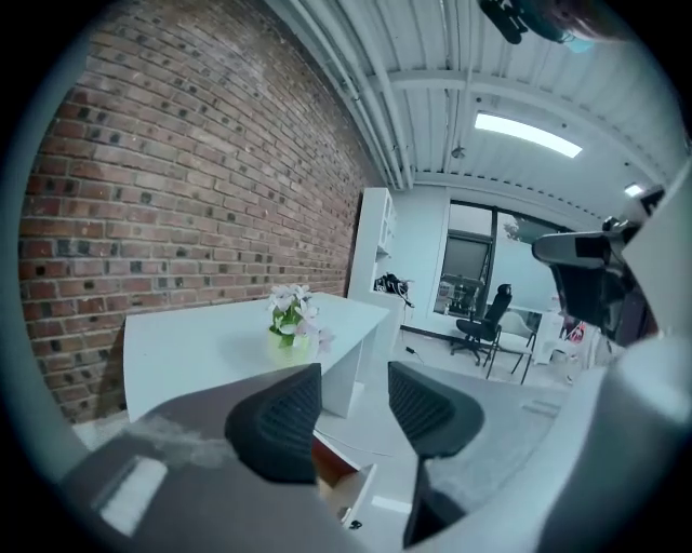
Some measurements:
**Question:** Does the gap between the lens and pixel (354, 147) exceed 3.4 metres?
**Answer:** No.

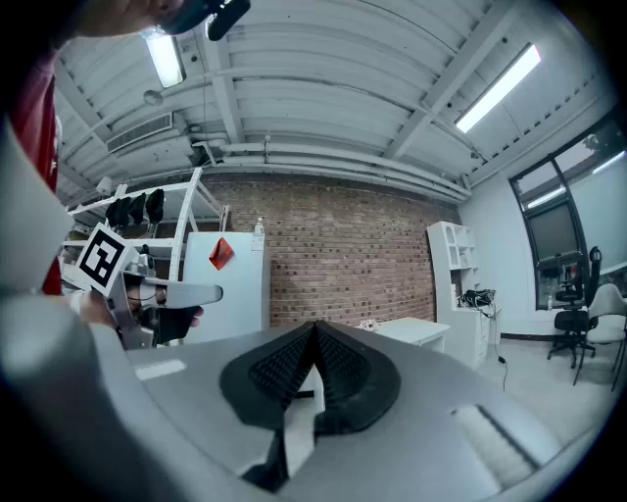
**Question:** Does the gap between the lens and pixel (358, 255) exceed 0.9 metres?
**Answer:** Yes.

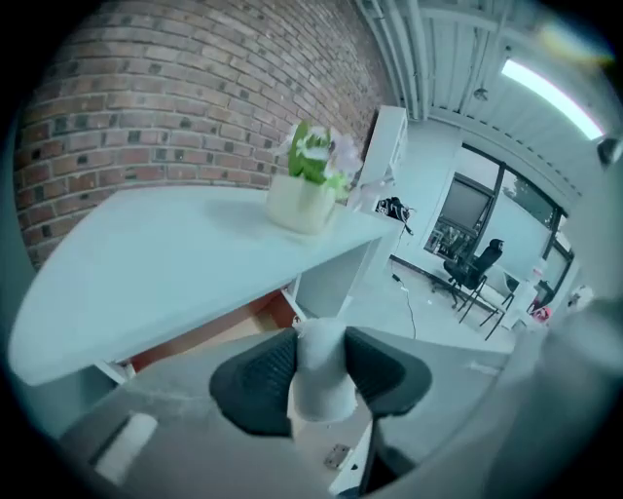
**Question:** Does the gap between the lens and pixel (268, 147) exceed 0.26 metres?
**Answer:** Yes.

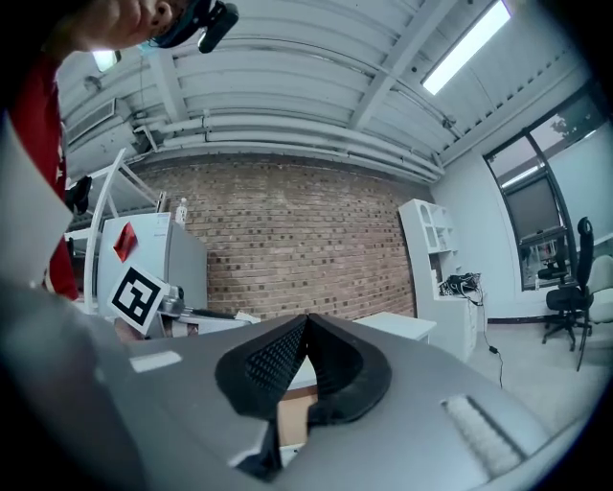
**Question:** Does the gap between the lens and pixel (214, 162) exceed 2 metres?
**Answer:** No.

